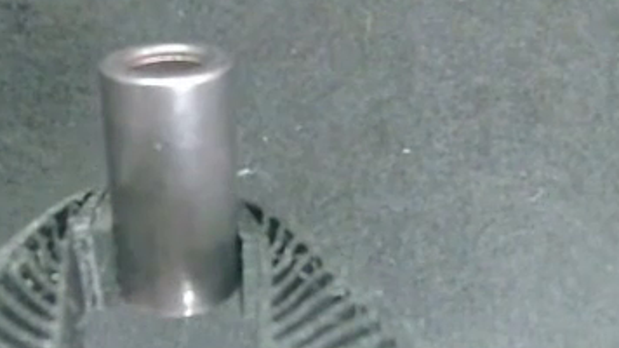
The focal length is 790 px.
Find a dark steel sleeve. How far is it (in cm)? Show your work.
Position in the image: (164, 94)
Endpoints: (110, 183), (233, 177)
Span in the image = √((233 − 110)² + (183 − 177)²) = 123 px
Actual span ≈ 1.8 cm
Distance = focal length × actual span / span in the image = 790 × 1.8 / 123 = 11.6 cm
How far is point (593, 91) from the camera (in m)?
0.184
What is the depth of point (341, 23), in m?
0.186
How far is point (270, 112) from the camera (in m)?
0.187
